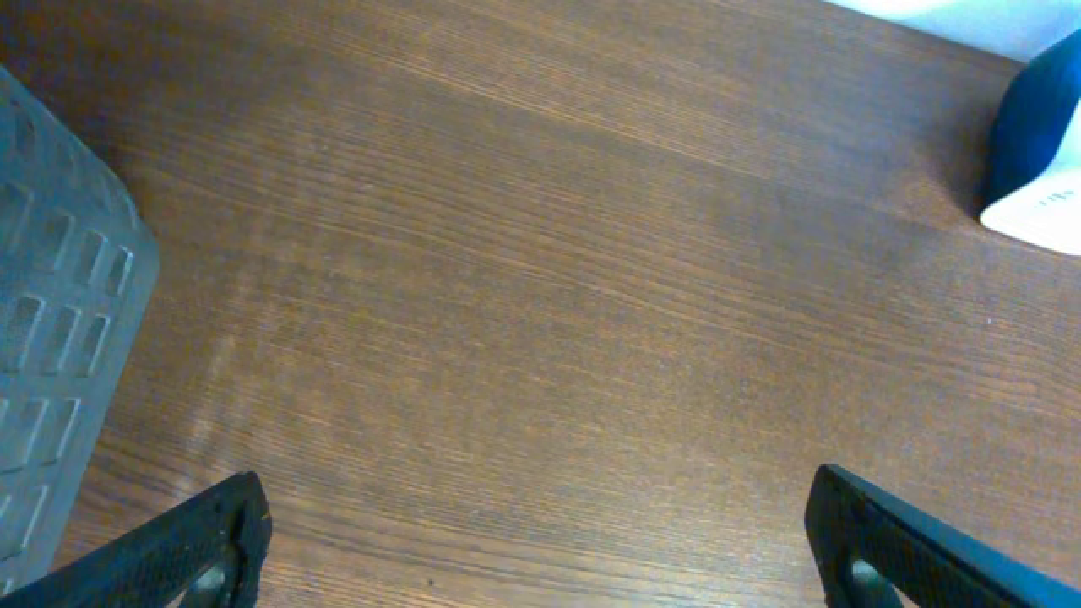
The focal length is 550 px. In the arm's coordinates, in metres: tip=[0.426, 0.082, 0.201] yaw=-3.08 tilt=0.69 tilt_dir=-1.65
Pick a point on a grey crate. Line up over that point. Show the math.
Grey crate: pixel (76, 242)
Going straight down, the gripper lands at: (496, 451)
Gap right in the picture ≈ -0.170 m
Gap up in the picture ≈ 0.082 m
Picture right, in the arm's axes = (cos(yaw), sin(yaw)) = (cos(-3.08), sin(-3.08)) = (-0.998, -0.062)
Picture up, in the arm's axes = (-sin(yaw), cos(yaw)) = (0.062, -0.998)
Move = gap right × picture right + gap up × picture up = -0.170 × (-0.998, -0.062) + 0.082 × (0.062, -0.998) = (0.175, -0.071) m
Target = tip + move = (0.426, 0.082) + (0.175, -0.071) = (0.601, 0.011) m
Length of the move = √(0.175² + (-0.071)²) = 0.189 m
Lined up before the move (within 0.02 m)? 0.189 ≥ 0.02, so no
